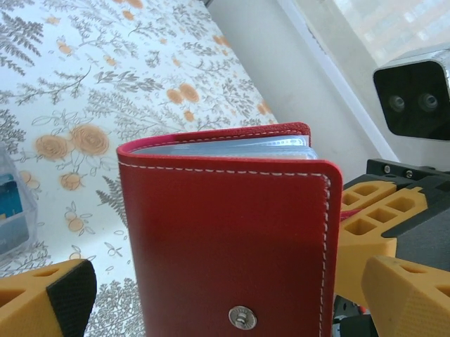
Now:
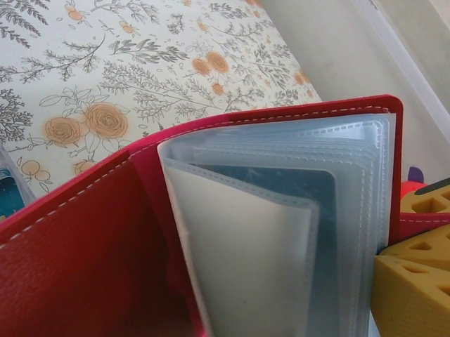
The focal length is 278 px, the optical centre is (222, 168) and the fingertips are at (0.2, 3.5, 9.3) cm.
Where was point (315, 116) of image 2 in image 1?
[250, 137]
